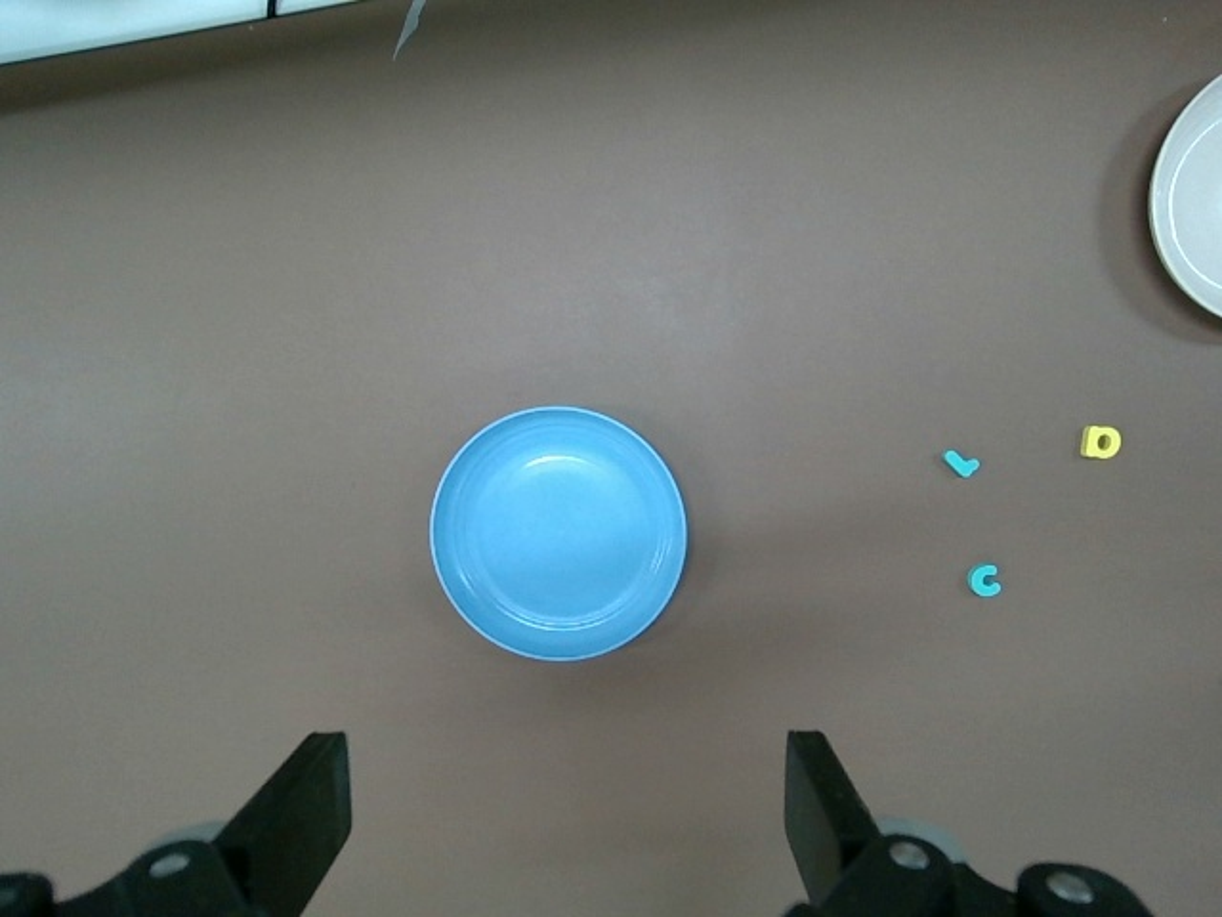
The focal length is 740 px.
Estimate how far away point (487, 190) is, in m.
0.573
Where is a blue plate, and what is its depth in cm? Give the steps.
Location: (558, 507)
Edge pixels: (432, 533), (686, 533)
Size in the image = 686 − 432 = 254 px
True size ≈ 19.6 cm
Distance from the camera = focal length × true size / size in the image = 740 × 19.6 / 254 = 57.1 cm
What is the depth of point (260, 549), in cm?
60.3
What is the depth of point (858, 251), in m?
0.564
